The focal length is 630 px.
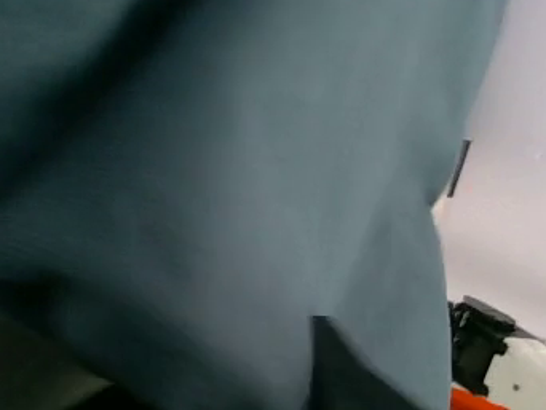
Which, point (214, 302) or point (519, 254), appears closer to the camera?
point (214, 302)

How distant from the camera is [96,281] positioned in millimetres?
72

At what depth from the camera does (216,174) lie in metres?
0.085

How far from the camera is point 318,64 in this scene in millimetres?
116

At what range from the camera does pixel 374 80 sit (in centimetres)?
14.8

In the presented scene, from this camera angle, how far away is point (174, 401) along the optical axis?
84 mm

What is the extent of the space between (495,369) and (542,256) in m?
0.390

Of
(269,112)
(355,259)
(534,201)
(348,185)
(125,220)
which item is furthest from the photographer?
(534,201)

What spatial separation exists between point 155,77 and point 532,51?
784 millimetres

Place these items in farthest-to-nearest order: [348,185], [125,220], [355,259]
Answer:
1. [355,259]
2. [348,185]
3. [125,220]

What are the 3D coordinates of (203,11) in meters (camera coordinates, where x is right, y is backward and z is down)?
(-0.010, -0.093, -0.028)

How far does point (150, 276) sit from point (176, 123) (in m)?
0.020

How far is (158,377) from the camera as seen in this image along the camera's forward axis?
8.1 centimetres

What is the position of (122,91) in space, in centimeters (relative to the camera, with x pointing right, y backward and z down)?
(-2.0, -8.4, -1.5)

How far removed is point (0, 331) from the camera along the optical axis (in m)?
0.088

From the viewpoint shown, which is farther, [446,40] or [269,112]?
[446,40]

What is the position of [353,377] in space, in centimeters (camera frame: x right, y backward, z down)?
(1.3, -9.8, 2.8)

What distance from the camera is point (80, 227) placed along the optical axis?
7.2cm

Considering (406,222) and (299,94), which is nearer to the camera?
(299,94)

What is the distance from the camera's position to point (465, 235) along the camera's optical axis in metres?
0.958

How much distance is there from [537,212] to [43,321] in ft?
2.968

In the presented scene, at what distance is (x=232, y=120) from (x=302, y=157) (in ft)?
0.100

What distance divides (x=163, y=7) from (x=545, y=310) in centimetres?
99.3
